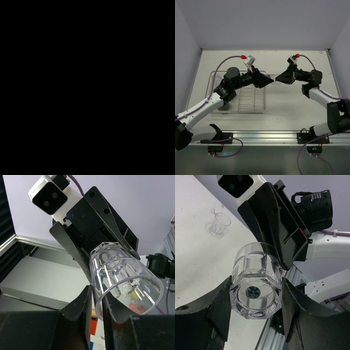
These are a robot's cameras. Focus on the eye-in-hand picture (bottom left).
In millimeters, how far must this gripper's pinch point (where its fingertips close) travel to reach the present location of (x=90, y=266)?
19

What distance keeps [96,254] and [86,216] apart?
0.08 m

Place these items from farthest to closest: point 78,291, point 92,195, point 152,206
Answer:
1. point 78,291
2. point 152,206
3. point 92,195

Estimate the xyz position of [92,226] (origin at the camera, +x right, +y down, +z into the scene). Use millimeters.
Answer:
(8, -54, 216)

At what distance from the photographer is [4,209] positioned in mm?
2433

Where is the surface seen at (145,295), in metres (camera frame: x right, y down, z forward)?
(0.061, 0.035, 0.148)

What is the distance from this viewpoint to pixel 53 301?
8.604 ft

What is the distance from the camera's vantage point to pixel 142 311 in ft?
0.47

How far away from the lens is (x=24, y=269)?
3028mm

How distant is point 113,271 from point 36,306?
9.513 feet

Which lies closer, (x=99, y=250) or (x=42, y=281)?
(x=99, y=250)

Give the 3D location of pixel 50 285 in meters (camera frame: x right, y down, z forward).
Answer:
(-0.693, 0.447, 2.774)

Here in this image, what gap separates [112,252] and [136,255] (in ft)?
0.09

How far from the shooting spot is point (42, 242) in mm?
974

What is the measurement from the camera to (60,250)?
3.175ft

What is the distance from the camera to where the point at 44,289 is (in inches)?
106.69

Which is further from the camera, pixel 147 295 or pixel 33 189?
pixel 33 189

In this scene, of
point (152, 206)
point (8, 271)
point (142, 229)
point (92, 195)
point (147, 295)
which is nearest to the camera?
point (147, 295)

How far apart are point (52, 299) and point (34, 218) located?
1.99 m

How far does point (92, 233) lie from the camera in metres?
0.22

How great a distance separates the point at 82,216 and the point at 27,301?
116.18 inches

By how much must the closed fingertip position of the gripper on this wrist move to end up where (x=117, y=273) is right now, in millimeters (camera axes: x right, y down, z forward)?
(17, -11, -25)

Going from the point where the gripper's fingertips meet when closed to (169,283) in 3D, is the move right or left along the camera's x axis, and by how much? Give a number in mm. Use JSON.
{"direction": "right", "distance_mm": 356}

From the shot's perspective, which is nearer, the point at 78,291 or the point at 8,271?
the point at 78,291

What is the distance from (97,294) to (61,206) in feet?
0.53

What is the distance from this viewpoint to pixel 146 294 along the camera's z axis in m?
0.15

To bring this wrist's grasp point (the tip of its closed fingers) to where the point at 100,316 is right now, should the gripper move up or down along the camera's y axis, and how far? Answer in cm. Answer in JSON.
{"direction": "down", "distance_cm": 2.9}
